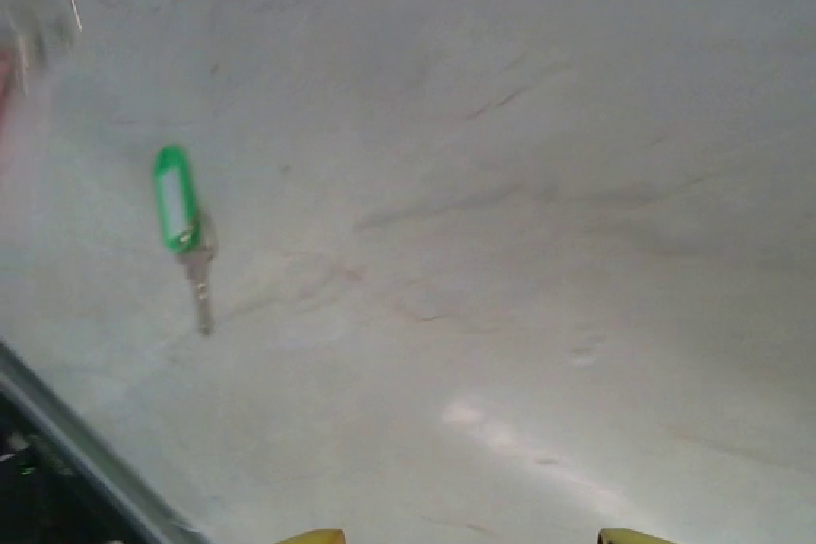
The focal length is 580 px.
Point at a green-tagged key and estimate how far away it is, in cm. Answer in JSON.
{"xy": [180, 213], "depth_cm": 25.7}
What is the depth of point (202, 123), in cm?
24.4
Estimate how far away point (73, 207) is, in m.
0.30
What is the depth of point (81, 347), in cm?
31.2
